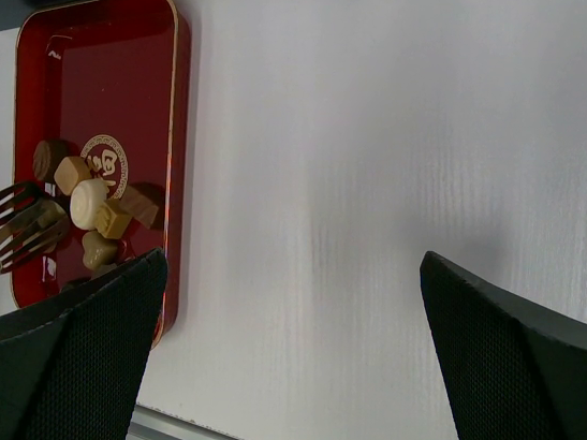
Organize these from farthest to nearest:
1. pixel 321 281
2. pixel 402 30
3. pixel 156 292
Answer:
1. pixel 321 281
2. pixel 402 30
3. pixel 156 292

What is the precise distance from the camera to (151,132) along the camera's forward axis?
11.41 inches

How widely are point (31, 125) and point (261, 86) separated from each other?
211mm

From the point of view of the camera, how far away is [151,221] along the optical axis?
0.272m

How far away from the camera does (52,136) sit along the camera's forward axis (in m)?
0.339

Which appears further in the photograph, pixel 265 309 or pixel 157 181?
pixel 157 181

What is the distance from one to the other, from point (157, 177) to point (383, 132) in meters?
0.158

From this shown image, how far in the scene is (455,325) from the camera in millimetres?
118

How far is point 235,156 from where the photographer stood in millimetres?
260

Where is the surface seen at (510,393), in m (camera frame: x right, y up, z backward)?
(0.046, -0.037, -0.088)

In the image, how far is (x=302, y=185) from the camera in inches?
9.47

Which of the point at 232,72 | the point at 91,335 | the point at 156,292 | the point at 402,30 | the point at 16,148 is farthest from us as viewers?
the point at 16,148

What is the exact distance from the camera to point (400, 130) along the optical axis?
213mm

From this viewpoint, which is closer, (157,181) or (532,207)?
(532,207)

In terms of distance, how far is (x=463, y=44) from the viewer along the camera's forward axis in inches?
7.78

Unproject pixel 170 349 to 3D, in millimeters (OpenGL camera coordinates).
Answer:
(-85, -89, -292)

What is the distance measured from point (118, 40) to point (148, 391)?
254mm

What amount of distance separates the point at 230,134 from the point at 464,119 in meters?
0.137

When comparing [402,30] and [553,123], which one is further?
[402,30]

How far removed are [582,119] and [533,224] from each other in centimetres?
4.9

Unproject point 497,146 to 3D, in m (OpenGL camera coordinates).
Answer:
(0.095, 0.034, -0.193)

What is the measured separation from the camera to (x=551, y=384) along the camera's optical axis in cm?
7.3

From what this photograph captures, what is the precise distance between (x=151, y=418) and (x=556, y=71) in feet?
1.067
